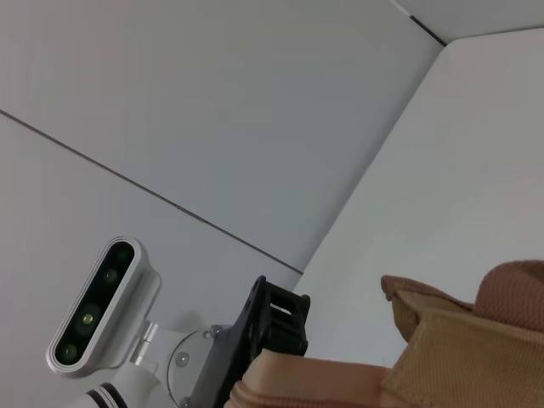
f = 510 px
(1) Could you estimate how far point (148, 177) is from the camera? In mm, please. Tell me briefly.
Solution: The distance from the camera to point (148, 177) is 681 millimeters.
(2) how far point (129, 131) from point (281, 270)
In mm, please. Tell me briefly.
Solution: The Euclidean distance from point (129, 131) to point (281, 270) measures 296 millimeters.
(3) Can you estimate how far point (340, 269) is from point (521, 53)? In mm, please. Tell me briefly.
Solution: The estimated distance from point (340, 269) to point (521, 53) is 332 millimeters.
